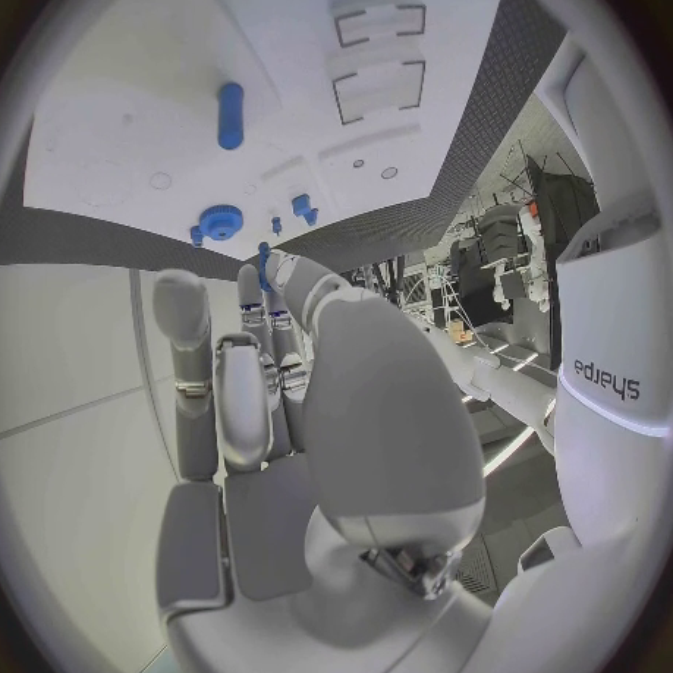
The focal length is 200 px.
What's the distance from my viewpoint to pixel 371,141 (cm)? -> 16.6 centimetres.
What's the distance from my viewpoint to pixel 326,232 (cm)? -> 37.1 centimetres.
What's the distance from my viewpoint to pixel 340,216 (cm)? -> 31.7 centimetres.
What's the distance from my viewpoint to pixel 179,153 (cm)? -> 11.0 centimetres.
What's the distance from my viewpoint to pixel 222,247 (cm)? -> 30.2 centimetres.
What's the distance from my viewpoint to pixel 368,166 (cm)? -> 20.4 centimetres.
